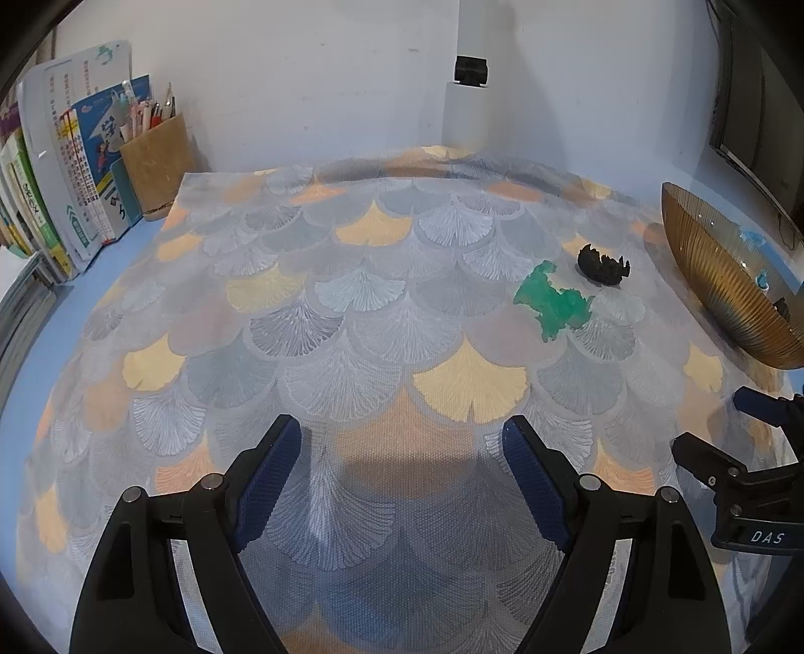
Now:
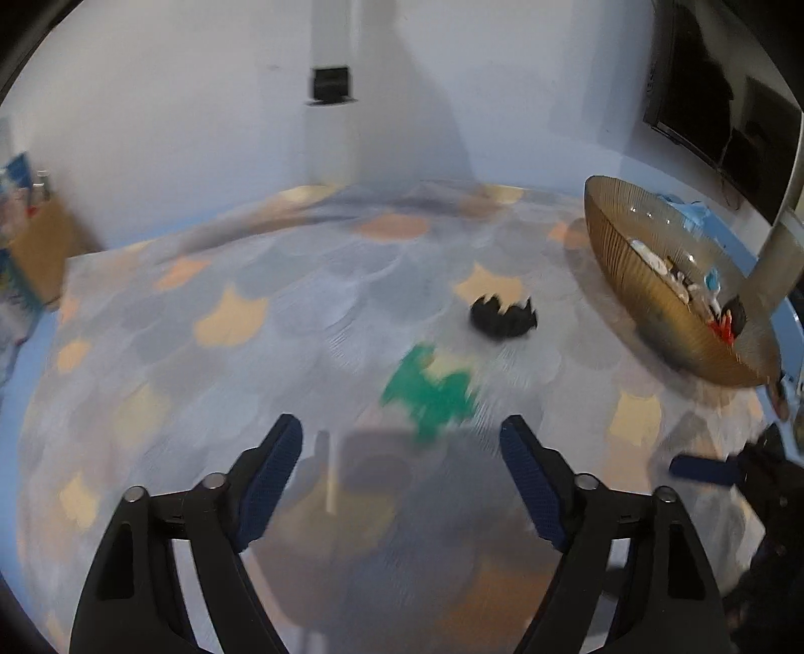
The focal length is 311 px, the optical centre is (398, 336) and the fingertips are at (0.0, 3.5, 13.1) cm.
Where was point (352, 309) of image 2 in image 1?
[486, 236]
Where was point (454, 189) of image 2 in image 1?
[558, 176]
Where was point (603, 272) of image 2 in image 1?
[676, 260]
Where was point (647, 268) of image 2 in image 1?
[720, 251]
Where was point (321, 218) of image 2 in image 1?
[453, 174]
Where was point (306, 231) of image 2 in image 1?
[439, 180]
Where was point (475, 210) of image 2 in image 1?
[574, 196]
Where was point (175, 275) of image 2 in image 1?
[305, 196]
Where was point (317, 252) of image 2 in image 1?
[454, 194]
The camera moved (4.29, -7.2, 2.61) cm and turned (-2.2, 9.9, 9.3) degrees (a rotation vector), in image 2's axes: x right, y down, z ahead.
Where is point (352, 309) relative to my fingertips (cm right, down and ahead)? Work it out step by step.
Match in image 1: (486, 236)
Lens distortion: too large to triangulate
Estimated depth ~ 19.3 cm
Right of the camera = (x - centre x) * depth / focal length = (352 - 398) * 19.3 / 311 = -2.9 cm
Down from the camera = (y - centre y) * depth / focal length = (309 - 336) * 19.3 / 311 = -1.7 cm
From the fingertips = (right, down, depth) - fingertips = (-2.9, -1.7, 19.3) - (0.0, 3.5, 13.1) = (-2.9, -5.2, 6.2) cm
Would closing now pinch that exact spot? no
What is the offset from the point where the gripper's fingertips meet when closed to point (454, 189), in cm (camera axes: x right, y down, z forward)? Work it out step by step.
Match in image 1: (558, 176)
Lens distortion: too large to triangulate
Estimated depth ~ 26.4 cm
Right of the camera ~ 5.2 cm
Down from the camera ~ -13.7 cm
From the fingertips = (right, down, depth) - fingertips = (5.2, -13.7, 26.4) - (0.0, 3.5, 13.1) = (5.2, -17.2, 13.3) cm
Would closing now pinch that exact spot? no
